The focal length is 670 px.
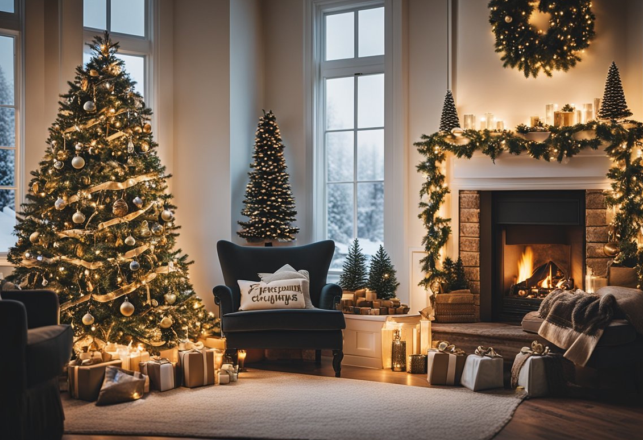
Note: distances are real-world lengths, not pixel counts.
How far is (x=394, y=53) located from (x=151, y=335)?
3.25m

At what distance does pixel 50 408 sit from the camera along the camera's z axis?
344 cm

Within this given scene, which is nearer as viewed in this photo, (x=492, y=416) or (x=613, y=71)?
(x=492, y=416)

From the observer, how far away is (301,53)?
649cm

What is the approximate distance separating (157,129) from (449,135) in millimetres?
2735

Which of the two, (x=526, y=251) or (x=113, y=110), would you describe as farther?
(x=526, y=251)

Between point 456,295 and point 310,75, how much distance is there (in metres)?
2.52

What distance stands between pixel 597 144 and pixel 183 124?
145 inches

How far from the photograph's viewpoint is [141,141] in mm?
5166

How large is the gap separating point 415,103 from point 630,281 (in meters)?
2.36

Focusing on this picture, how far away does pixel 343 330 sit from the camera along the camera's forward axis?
216 inches

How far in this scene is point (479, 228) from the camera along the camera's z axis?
5824 mm

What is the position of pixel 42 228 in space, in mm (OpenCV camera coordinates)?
(-1995, 63, 4822)

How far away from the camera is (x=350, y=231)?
21.2 feet

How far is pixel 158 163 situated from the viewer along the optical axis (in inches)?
207

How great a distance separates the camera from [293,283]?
5.26 m

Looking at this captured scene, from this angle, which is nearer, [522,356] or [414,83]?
[522,356]

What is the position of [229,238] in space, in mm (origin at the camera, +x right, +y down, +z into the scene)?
(-839, 168, 6120)

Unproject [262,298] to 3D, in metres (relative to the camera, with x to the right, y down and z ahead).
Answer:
(-0.46, 0.60, 5.17)

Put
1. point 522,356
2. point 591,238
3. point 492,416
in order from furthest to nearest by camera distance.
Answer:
point 591,238 → point 522,356 → point 492,416

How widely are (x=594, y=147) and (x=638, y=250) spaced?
856 mm

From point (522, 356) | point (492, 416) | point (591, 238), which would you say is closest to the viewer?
point (492, 416)

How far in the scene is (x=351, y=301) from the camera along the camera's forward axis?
5.60m
